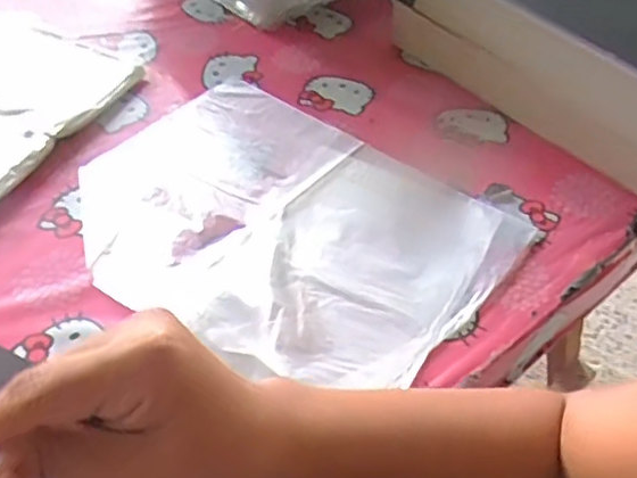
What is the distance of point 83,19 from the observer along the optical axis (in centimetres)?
94.0

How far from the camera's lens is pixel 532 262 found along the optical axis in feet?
1.998

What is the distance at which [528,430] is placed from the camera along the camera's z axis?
1.103 ft

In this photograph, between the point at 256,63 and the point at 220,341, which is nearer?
the point at 220,341

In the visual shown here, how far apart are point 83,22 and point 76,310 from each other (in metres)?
0.548

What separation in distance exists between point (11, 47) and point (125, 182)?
0.833 feet

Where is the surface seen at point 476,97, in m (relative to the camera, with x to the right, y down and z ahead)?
(0.188, -0.169, 0.795)

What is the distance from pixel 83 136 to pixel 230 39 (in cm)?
25.3

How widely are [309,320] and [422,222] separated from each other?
0.162 metres

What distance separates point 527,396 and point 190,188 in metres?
0.406

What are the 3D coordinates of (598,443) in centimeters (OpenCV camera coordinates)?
(12.5, 9.1, 30.0)

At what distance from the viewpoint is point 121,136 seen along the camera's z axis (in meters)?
0.720

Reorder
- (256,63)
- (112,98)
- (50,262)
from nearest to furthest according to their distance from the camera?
(50,262), (112,98), (256,63)

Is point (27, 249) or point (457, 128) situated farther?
point (457, 128)

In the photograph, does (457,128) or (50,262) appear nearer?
(50,262)

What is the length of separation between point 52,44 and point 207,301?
17.51 inches

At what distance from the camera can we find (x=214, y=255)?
1.968 ft

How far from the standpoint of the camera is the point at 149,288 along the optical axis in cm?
57.1

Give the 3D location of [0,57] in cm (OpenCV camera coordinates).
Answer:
(-36.2, -20.7, 74.4)

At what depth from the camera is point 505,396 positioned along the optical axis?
346 mm

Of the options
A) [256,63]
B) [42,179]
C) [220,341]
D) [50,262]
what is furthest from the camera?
[256,63]

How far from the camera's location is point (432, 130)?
75.7cm

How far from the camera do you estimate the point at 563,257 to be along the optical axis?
612 mm
